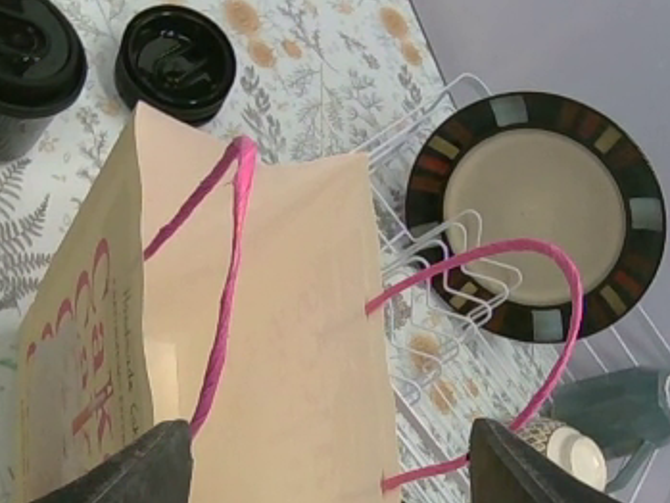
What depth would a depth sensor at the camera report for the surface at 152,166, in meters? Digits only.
0.285
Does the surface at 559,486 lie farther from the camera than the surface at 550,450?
Nope
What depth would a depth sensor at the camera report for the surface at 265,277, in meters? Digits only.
0.308
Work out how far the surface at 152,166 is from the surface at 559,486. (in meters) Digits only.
0.217
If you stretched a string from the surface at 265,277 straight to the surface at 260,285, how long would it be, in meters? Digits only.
0.004
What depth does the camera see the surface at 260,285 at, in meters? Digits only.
0.305
